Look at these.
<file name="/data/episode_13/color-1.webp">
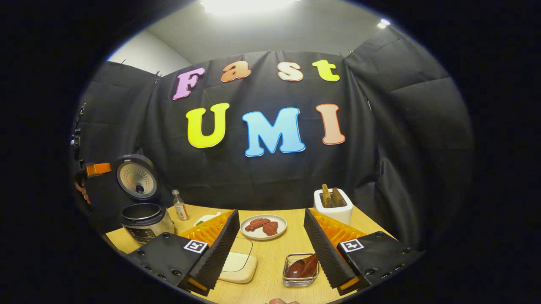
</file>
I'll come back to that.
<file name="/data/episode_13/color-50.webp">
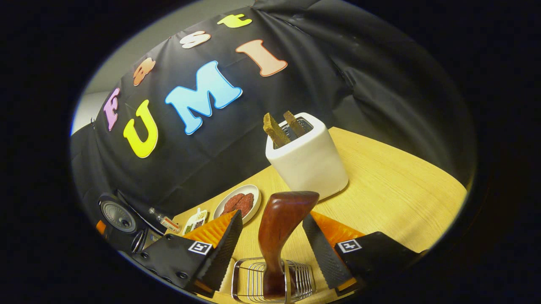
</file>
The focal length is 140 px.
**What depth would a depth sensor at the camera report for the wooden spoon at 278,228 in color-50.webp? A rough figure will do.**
~8 cm

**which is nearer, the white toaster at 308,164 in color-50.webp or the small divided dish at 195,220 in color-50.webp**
the white toaster

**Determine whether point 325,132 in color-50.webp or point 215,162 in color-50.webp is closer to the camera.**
point 325,132 in color-50.webp

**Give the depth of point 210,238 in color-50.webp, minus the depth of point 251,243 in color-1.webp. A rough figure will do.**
-31 cm

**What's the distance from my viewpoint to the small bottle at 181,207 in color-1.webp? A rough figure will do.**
~52 cm

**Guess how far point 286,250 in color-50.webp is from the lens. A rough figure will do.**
~19 cm

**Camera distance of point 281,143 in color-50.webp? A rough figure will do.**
~23 cm

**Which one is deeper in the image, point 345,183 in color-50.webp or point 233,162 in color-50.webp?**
point 233,162 in color-50.webp

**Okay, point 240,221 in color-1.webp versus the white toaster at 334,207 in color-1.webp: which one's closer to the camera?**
the white toaster at 334,207 in color-1.webp

